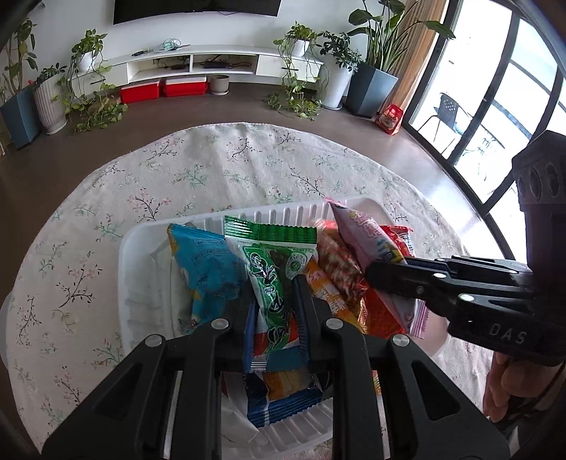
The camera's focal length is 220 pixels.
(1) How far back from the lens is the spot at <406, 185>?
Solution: around 34.8 cm
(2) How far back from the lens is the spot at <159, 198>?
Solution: around 22.7 cm
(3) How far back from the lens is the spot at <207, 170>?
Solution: around 26.5 cm
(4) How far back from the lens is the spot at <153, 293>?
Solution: around 16.0 cm
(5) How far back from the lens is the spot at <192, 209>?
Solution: around 22.6 cm
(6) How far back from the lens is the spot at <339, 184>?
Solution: around 30.2 cm
